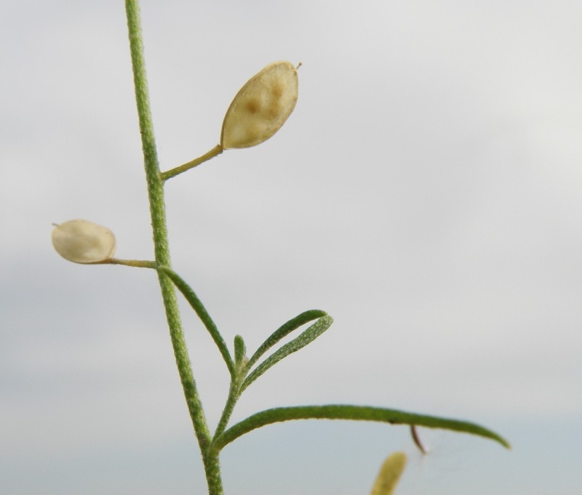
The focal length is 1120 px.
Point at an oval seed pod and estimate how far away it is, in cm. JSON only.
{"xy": [260, 106], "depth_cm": 6.8}
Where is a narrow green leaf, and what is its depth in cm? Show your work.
Position in the image: (351, 415)
Edge pixels: (218, 437), (508, 443)
Apparent size = √((508 − 218)² + (443 − 437)²) = 290 px
Actual size ≈ 1.5 cm
Depth = focal length × actual size ÷ apparent size = 1120 × 1.5 ÷ 290 = 5.8 cm
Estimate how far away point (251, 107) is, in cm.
6.9
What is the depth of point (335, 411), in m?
0.059
